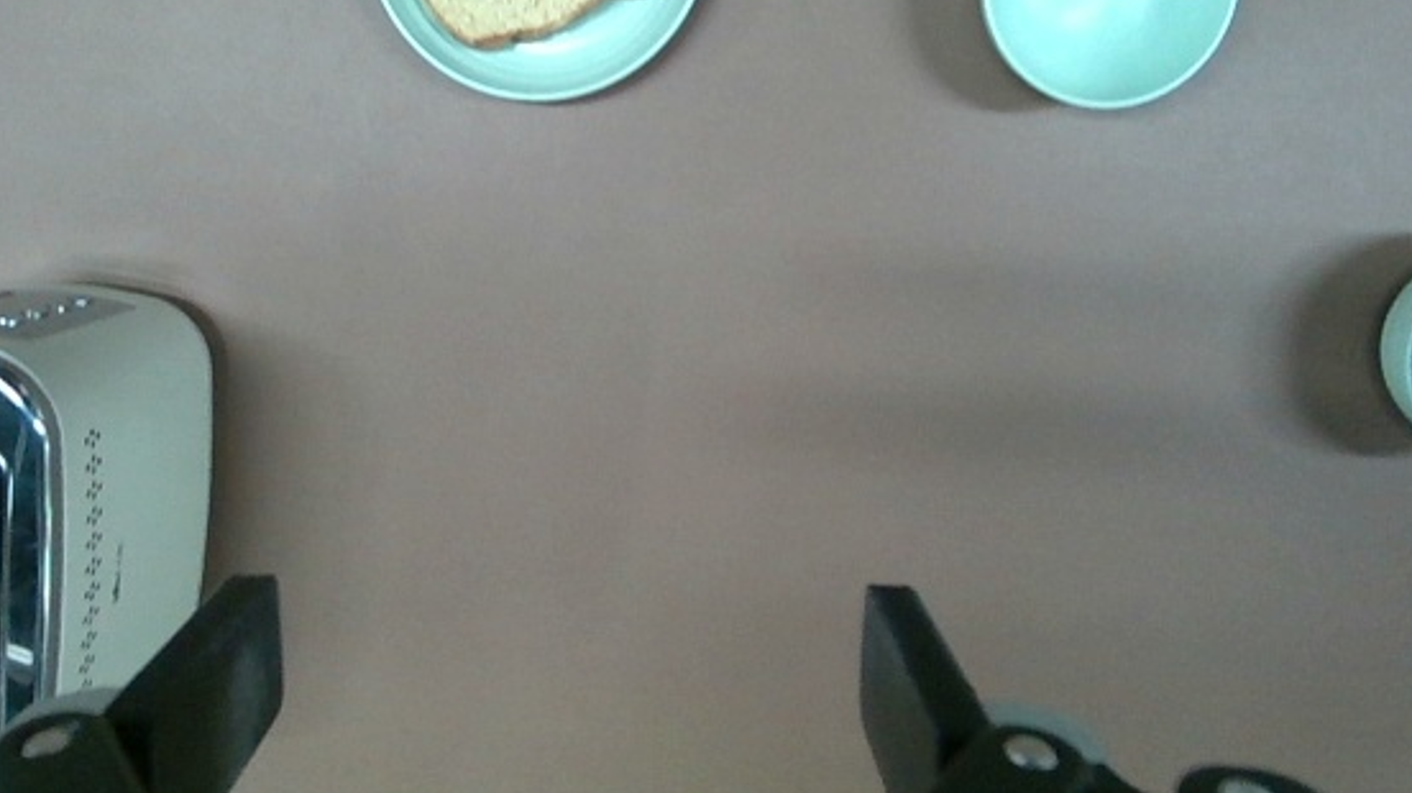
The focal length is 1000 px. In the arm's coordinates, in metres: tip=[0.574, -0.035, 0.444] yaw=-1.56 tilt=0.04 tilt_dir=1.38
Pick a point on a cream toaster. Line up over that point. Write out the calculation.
Cream toaster: pixel (24, 507)
Where the gripper would land: (649, 306)
Gap right in the image ≈ -0.286 m
Gap up in the image ≈ -0.069 m
Image right, in the arm's axes = (cos(yaw), sin(yaw)) = (cos(-1.56), sin(-1.56)) = (0.011, -1.000)
Image up, in the arm's axes = (-sin(yaw), cos(yaw)) = (1.000, 0.011)
Move = gap right * image right + gap up * image up = -0.286 * (0.011, -1.000) + (-0.069) * (1.000, 0.011) = (-0.072, 0.285) m
Target = tip + move = (0.574, -0.035) + (-0.072, 0.285) = (0.502, 0.250) m
Distance to move = sqrt((-0.072)^2 + 0.285^2) = 0.294 m
Lined up before moving (within 0.02 m)? 0.294 >= 0.02, so no
